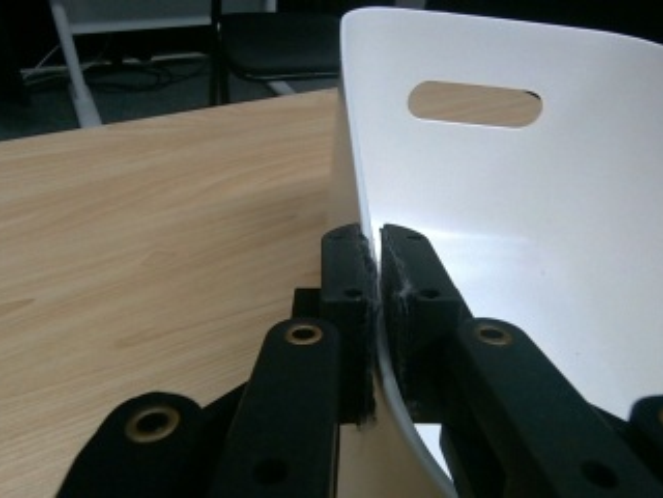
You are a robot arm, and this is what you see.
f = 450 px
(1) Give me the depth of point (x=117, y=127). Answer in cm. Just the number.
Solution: 41.2
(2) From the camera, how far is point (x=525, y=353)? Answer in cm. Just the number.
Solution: 6.7
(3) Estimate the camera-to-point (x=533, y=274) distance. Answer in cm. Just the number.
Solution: 29.4
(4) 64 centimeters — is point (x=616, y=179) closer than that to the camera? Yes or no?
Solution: yes
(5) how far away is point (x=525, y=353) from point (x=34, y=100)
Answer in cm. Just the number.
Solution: 201.1
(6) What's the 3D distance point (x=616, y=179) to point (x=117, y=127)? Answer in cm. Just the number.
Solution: 40.0
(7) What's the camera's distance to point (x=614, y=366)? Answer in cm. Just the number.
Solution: 24.3
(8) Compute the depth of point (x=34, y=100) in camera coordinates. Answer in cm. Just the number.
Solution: 163.8
